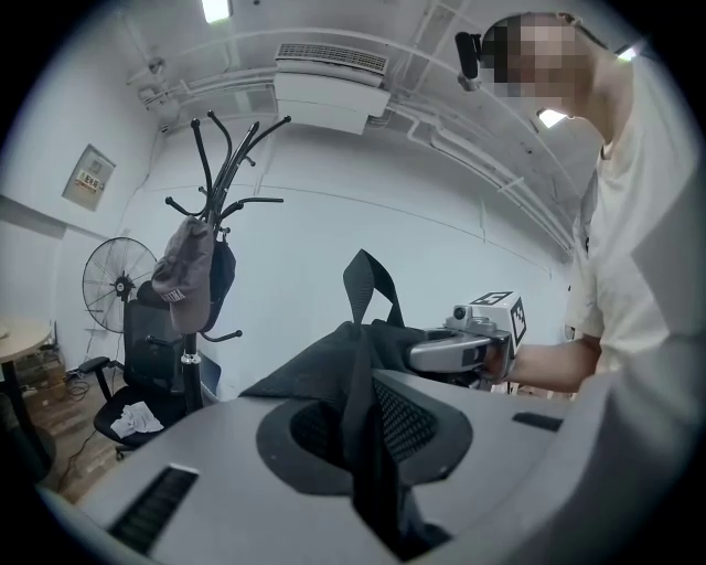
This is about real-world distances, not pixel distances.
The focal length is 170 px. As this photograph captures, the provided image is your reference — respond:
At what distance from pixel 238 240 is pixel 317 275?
0.753 m

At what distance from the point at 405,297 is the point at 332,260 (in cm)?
74.5

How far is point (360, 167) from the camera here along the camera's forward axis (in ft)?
4.894

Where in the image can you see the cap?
(189, 270)

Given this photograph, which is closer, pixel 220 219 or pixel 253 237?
pixel 220 219

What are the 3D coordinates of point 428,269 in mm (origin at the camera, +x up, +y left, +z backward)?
(145, -738, -1589)

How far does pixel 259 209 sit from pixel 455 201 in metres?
2.152

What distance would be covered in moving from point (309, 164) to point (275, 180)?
0.365 m

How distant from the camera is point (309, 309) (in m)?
1.332

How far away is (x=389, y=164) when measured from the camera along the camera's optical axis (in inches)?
61.65

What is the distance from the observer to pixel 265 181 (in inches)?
51.04

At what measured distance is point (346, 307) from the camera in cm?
140.0

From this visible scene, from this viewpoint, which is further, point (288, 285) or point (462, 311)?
point (288, 285)

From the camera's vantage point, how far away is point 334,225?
1411 millimetres

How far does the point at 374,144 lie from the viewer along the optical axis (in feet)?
5.060

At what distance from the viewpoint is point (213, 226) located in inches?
13.40

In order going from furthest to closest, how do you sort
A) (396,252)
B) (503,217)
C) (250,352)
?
(503,217)
(396,252)
(250,352)

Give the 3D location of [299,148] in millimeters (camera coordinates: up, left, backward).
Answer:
(1390, 569, -1374)
